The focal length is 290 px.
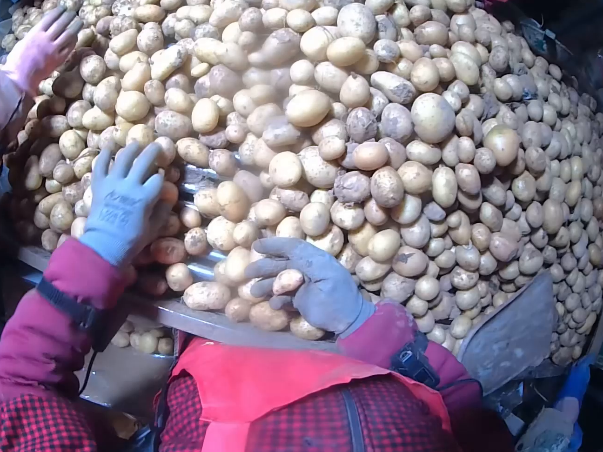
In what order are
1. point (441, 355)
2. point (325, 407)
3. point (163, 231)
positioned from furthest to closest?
1. point (163, 231)
2. point (441, 355)
3. point (325, 407)

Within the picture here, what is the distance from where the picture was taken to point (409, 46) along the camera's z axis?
0.300m

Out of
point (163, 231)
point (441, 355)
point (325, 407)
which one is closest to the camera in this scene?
point (325, 407)

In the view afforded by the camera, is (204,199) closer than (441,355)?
No

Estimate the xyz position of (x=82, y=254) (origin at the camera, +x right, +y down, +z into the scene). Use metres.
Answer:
(-0.221, 0.028, 0.229)

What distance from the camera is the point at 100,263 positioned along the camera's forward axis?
0.787 feet

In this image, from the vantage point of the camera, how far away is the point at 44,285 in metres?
0.210

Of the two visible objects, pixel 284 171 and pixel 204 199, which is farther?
pixel 204 199

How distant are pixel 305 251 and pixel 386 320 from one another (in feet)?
0.405

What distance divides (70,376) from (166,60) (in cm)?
44.6

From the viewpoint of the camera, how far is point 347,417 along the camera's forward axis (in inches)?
6.33

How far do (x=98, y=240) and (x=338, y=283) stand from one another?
0.275 meters

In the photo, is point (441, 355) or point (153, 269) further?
point (153, 269)

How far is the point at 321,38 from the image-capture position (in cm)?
30.1

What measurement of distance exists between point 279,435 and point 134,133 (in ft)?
1.290

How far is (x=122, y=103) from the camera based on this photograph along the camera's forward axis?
325 mm

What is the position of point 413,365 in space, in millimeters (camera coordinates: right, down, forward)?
(128, 149, 271)

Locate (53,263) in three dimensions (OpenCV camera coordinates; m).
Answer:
(-0.258, 0.039, 0.216)

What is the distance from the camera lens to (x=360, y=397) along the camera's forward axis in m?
0.191

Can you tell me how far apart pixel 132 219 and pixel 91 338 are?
6.01 inches

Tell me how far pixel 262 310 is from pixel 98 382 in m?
0.427

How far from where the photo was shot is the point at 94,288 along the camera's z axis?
228mm

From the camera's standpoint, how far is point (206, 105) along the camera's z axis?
14.20 inches
